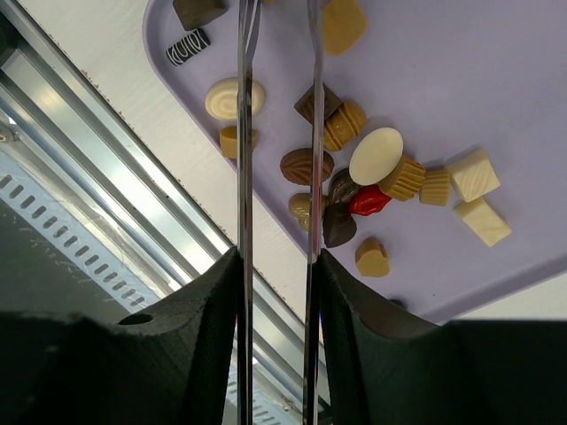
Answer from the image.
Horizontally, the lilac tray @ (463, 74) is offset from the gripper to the right.
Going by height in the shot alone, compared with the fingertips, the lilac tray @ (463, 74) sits higher.
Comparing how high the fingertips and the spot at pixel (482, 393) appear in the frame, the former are higher.
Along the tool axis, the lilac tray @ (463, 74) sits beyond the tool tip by 11.4 centimetres.
